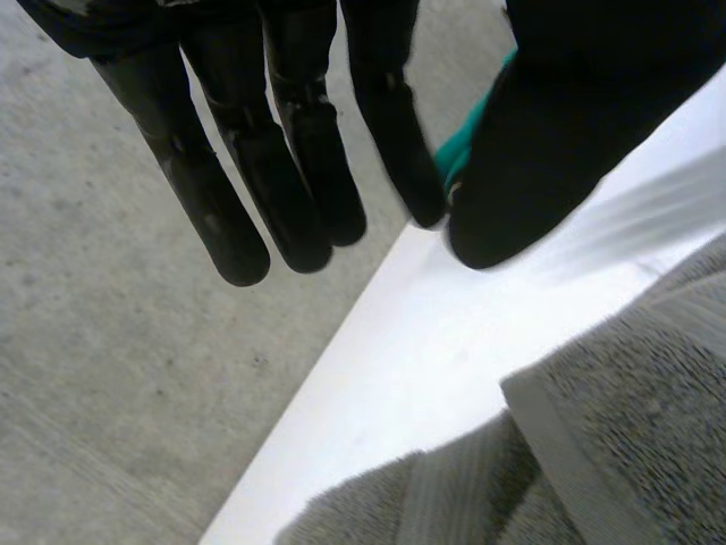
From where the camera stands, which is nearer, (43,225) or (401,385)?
(401,385)

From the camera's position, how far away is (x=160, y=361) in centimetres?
57.2

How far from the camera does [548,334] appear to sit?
0.311m

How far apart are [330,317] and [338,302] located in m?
0.032

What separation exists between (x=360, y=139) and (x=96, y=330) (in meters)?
0.590

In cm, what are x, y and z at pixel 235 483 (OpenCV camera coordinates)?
(-16.8, 26.9, 57.7)

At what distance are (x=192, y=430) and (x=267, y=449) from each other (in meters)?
0.099

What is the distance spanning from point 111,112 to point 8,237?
228 millimetres

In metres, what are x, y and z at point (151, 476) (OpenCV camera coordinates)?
(-0.255, 0.240, 0.529)

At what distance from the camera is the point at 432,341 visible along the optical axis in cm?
43.5

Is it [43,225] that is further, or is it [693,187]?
[43,225]

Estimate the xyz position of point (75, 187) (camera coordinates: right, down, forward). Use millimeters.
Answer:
(-378, -116, 578)

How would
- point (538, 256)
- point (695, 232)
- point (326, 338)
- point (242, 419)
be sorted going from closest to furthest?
point (695, 232), point (538, 256), point (242, 419), point (326, 338)

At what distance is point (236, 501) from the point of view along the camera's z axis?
537 mm

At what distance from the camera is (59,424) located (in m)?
0.496

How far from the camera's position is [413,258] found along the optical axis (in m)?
0.685

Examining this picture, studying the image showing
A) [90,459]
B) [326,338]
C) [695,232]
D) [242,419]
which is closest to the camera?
[695,232]

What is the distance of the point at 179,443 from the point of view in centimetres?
55.6

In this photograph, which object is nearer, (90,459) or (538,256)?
(538,256)

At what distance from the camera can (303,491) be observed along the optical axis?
16.43 inches

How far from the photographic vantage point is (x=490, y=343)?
356 millimetres

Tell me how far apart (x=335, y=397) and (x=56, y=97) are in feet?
1.806

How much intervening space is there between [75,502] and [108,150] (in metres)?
0.446
